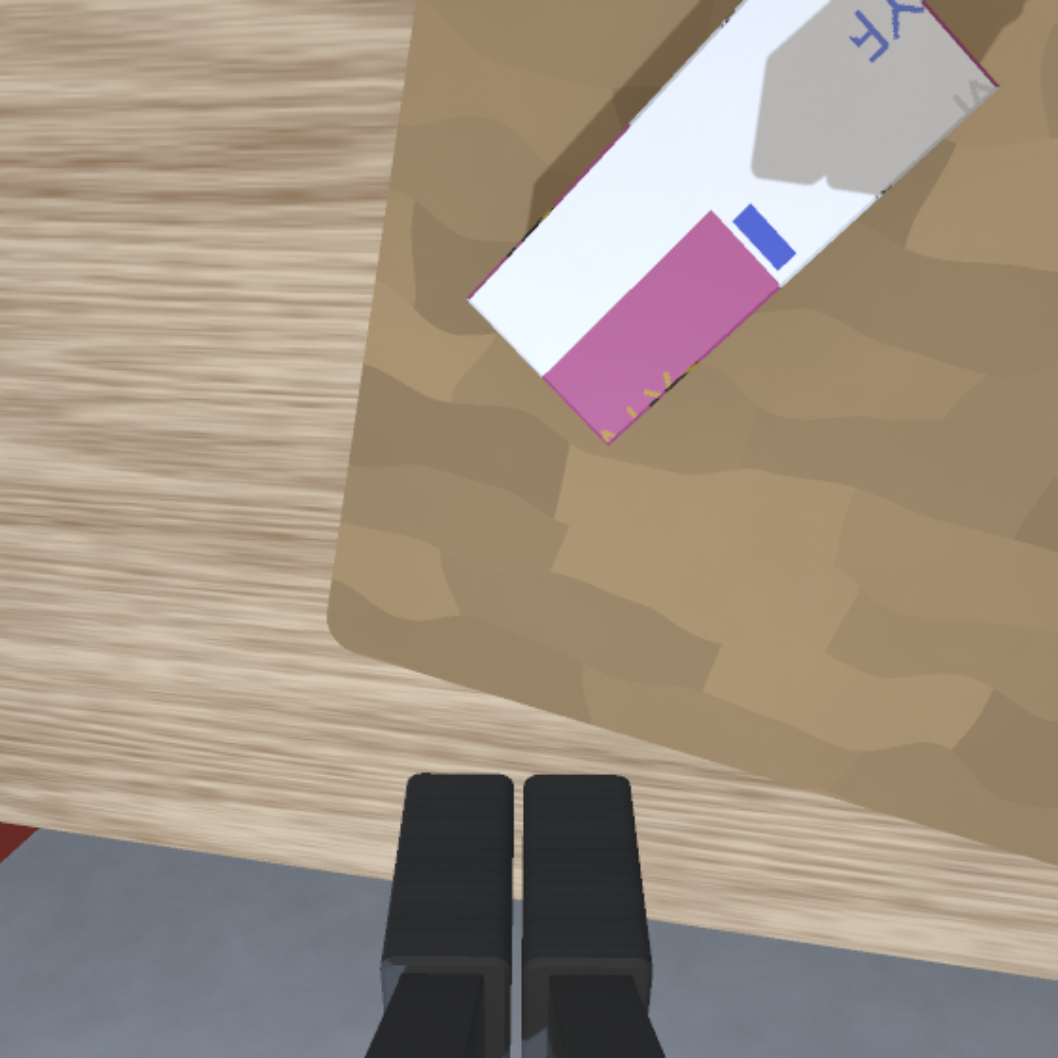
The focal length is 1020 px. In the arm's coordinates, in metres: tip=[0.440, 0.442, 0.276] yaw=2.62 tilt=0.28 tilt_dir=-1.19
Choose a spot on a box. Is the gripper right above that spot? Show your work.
Box: pixel (724, 193)
Spot straight below the gripper: (676, 415)
Offset right in the picture ≈ 0.011 m
Offset up in the picture ≈ 0.061 m
Picture right, in the arm's axes = (cos(yaw), sin(yaw)) = (cos(2.62), sin(2.62)) = (-0.867, 0.498)
Picture up, in the arm's axes = (-sin(yaw), cos(yaw)) = (-0.498, -0.867)
Move = offset right × picture right + offset up × picture up = 0.011 × (-0.867, 0.498) + 0.061 × (-0.498, -0.867) = (-0.040, -0.047) m
Goal = tip + move = (0.440, 0.442) + (-0.040, -0.047) = (0.400, 0.395) m
Distance to move = √((-0.040)² + (-0.047)²) = 0.062 m
Lined up (within 0.02 m)? 0.062 ≥ 0.02, so no
